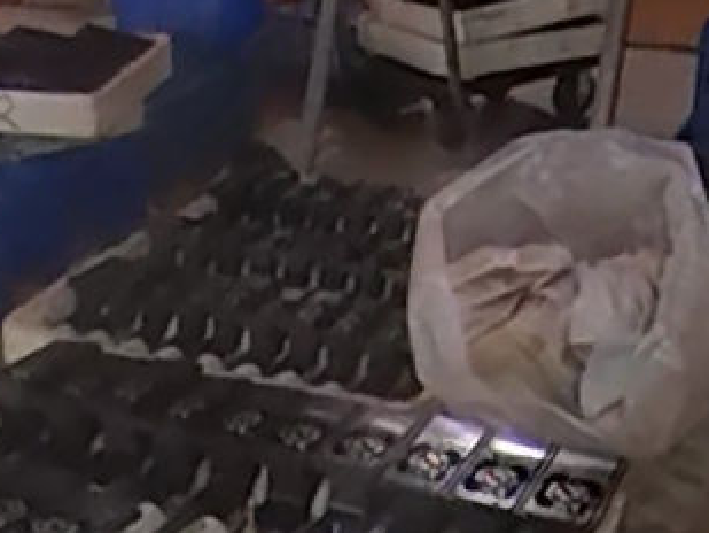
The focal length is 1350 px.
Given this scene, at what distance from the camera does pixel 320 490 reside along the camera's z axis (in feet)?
3.131

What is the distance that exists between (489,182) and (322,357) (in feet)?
0.845

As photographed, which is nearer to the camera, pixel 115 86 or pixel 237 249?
pixel 237 249

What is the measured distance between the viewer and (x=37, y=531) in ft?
2.757

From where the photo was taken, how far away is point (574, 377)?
1.221 meters

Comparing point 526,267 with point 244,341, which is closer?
point 526,267

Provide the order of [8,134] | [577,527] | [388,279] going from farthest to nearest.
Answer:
1. [8,134]
2. [388,279]
3. [577,527]

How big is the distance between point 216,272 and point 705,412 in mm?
675

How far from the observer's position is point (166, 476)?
1.007 meters

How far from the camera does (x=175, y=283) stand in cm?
163.1

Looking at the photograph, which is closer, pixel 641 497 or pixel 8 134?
pixel 641 497

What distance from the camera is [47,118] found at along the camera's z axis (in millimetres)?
2651

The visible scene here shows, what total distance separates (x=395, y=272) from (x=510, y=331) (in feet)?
1.157

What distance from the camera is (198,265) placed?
169.2cm

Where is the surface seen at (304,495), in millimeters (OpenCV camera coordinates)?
(-36, 161, 955)

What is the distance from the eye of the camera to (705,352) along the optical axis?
50.86 inches

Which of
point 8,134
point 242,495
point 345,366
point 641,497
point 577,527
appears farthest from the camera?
point 8,134

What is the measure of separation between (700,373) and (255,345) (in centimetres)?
47.2

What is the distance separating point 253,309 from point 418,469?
2.139ft

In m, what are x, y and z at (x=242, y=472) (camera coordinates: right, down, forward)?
(-0.082, 0.149, 0.978)

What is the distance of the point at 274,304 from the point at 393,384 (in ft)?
0.845

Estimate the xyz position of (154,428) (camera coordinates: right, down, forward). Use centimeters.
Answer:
(-15.0, 12.2, 101.0)

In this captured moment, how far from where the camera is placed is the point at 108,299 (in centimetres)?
152.5
